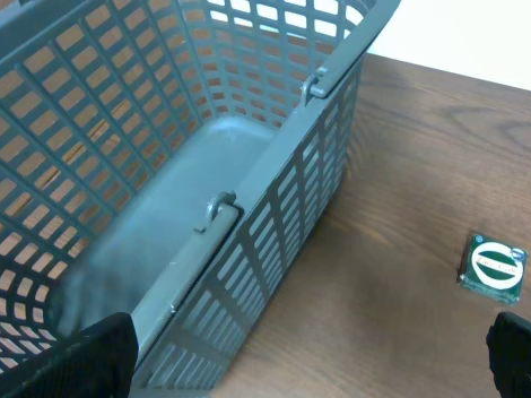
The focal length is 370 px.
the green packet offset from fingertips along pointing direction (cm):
28
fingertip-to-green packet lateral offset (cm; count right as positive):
+21
